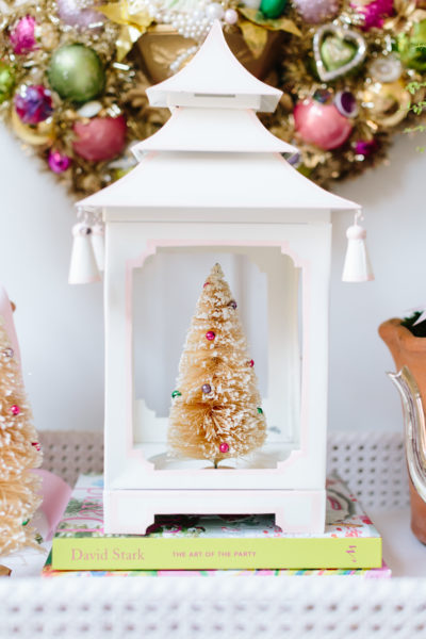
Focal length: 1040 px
the white tassel at 357,256 → the white pagoda lantern at 215,218 length (meters) ... 0.126
width of the green glass ornament at 77,72 in scene (meters) ... 0.061
3D distance between the green glass ornament at 77,72 and the floral patterned book at 214,539 (meters) ... 0.487
camera proximity the green glass ornament at 77,72 vs the white tassel at 357,256 ... white tassel
bigger of the white tassel at 357,256 and the white pagoda lantern at 215,218 ... white pagoda lantern
